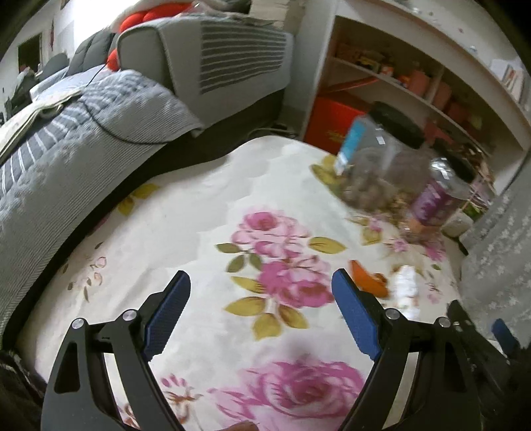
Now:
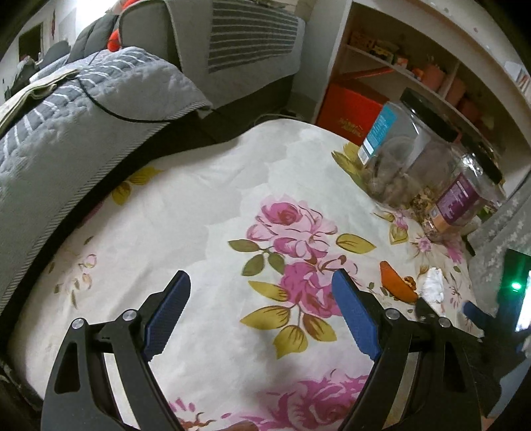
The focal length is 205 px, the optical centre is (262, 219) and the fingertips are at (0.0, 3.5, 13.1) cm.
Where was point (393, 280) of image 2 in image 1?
[364, 276]
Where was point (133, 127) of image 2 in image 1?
[135, 148]
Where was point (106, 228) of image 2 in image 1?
[113, 235]
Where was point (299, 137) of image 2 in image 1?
[281, 153]
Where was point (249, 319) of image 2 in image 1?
[231, 307]
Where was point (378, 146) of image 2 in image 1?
[351, 157]
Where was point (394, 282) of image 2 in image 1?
[364, 278]
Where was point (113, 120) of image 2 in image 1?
[117, 143]
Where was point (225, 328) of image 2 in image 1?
[211, 314]
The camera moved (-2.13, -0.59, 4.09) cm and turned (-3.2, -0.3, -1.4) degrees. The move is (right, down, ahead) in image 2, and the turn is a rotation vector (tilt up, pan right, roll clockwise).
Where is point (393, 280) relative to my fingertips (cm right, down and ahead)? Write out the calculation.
Match in image 1: (364, 276)
Lens distortion: too large to triangulate
Depth by eye ~ 18.3 cm
Right of the camera ~ 14.4 cm
Down from the camera ~ 6.6 cm
Offset = (right, down, depth) - fingertips = (14.4, 6.6, 18.3) - (0.0, 3.5, 13.1) = (14.4, 3.1, 5.2) cm
If I closed now, would that point be between the fingertips? no
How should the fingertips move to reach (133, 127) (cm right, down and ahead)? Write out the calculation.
Match in image 1: (135, 148)
Lens distortion: too large to triangulate
Depth by eye ~ 20.8 cm
Right of the camera ~ -16.9 cm
Down from the camera ~ -12.1 cm
Offset = (right, down, depth) - fingertips = (-16.9, -12.1, 20.8) - (0.0, 3.5, 13.1) = (-16.9, -15.6, 7.7) cm
If I closed now, would that point be between the fingertips? no
